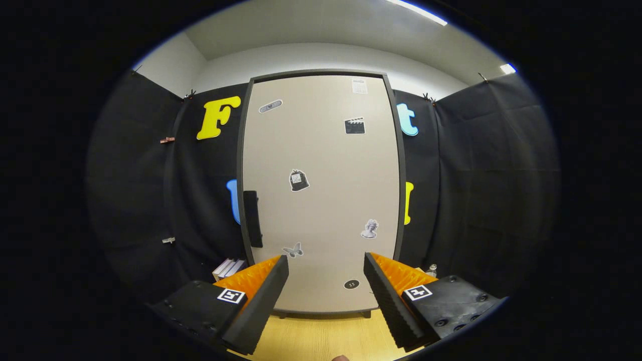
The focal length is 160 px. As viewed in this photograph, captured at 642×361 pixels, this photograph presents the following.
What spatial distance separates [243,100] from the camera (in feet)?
2.25

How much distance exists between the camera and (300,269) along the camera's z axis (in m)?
0.30

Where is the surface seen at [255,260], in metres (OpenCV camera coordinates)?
(-0.154, 0.186, 0.304)

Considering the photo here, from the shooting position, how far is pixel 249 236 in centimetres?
29.4

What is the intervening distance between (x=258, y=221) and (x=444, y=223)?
1.06 metres

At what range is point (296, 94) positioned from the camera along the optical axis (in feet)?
0.96

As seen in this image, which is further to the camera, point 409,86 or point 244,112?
point 409,86

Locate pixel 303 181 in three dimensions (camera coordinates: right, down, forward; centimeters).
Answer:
(-3.9, -1.1, 29.6)

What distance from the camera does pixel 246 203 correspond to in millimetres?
289

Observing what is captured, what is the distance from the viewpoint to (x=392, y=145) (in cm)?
29.9

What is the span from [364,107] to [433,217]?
0.95m

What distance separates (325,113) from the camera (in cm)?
29.4

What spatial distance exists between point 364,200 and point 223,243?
821 mm

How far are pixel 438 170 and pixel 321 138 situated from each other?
93.5cm

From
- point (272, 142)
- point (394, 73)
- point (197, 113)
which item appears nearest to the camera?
point (272, 142)

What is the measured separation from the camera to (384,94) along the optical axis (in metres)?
0.30

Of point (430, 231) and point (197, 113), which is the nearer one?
point (197, 113)
